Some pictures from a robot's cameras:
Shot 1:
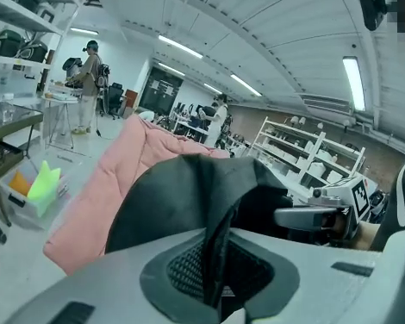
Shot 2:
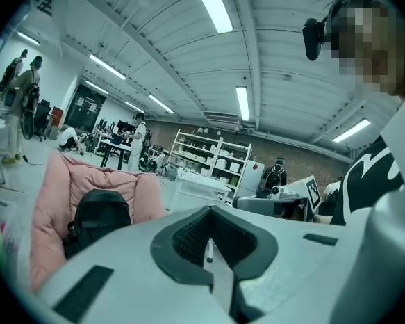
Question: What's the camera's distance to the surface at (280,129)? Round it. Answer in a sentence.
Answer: The z-distance from the camera to the surface at (280,129) is 3.0 meters.

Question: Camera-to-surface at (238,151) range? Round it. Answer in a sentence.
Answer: The distance between the lens and the surface at (238,151) is 3.5 meters.

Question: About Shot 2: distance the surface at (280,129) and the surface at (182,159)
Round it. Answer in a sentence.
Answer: Measured point to point, the surface at (280,129) and the surface at (182,159) are 3.8 meters apart.

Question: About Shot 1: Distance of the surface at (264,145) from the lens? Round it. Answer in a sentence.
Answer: In camera coordinates, the surface at (264,145) has a depth of 3.9 meters.

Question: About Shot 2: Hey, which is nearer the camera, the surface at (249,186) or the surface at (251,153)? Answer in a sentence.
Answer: For the surface at (249,186) versus the surface at (251,153), closer to the camera is the surface at (249,186).

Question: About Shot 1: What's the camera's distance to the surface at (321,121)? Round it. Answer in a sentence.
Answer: Seen from the camera, the surface at (321,121) lies at a depth of 2.7 meters.

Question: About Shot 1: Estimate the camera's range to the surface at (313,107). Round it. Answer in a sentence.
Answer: The z-distance from the camera to the surface at (313,107) is 2.6 meters.

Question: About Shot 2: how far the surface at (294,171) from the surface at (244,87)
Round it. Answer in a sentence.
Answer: The real-world distance between the surface at (294,171) and the surface at (244,87) is approximately 3.2 meters.

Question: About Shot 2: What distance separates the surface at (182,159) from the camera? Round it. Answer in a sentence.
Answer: The photo places the surface at (182,159) at a depth of 4.1 meters.

